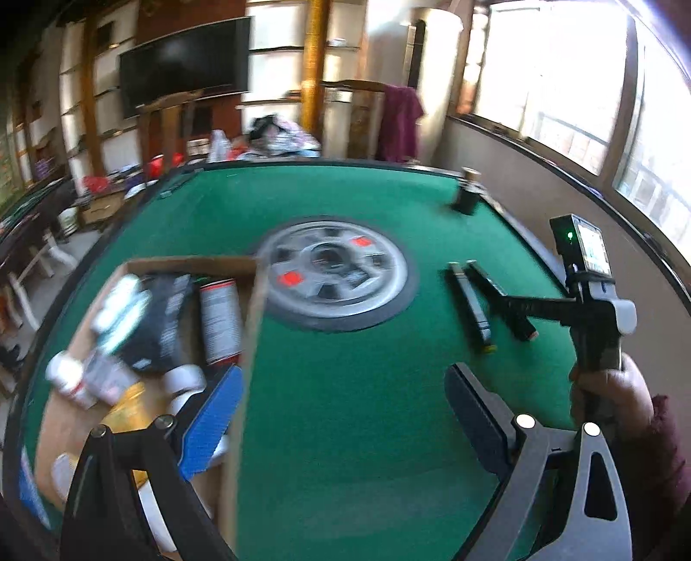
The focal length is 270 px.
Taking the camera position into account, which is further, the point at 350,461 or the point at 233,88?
the point at 233,88

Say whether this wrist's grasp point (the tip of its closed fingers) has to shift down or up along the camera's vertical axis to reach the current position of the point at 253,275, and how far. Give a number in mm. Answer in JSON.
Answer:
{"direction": "up", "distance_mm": 51}

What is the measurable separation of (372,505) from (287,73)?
2395 millimetres

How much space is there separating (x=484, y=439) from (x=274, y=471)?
16.1cm

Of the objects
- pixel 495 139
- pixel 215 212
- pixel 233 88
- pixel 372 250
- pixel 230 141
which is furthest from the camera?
pixel 230 141

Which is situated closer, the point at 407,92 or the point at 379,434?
the point at 379,434

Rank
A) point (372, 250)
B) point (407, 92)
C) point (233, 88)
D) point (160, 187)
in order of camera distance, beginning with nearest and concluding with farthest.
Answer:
point (372, 250) < point (160, 187) < point (407, 92) < point (233, 88)

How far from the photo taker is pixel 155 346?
186mm

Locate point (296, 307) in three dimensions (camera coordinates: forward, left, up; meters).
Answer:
(0.279, 0.051, -0.017)

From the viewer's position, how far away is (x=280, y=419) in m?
0.193

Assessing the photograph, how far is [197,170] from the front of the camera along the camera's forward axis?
0.560 m

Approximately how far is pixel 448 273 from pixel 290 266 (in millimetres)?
212

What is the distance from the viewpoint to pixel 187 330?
230 mm

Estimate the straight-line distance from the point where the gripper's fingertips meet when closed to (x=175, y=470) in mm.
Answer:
95

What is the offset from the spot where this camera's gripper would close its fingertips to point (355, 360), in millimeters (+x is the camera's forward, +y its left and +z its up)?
(111, -10, -29)

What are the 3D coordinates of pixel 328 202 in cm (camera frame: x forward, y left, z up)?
(46.2, 3.1, 16.1)

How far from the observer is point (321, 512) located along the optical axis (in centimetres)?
14.1

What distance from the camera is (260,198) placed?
1.514 feet

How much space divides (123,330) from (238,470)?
0.160 metres

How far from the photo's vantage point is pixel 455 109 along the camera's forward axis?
1.559 meters

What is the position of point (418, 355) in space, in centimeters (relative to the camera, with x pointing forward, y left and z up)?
(25.0, -7.3, -6.3)

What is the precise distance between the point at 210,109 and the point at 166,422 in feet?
7.917

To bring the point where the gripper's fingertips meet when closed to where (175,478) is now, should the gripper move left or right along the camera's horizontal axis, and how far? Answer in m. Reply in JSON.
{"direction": "left", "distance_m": 0.042}

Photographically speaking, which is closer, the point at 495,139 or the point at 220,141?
the point at 495,139

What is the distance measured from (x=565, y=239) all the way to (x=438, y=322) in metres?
0.165

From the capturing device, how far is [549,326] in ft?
0.949

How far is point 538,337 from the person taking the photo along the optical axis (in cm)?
27.4
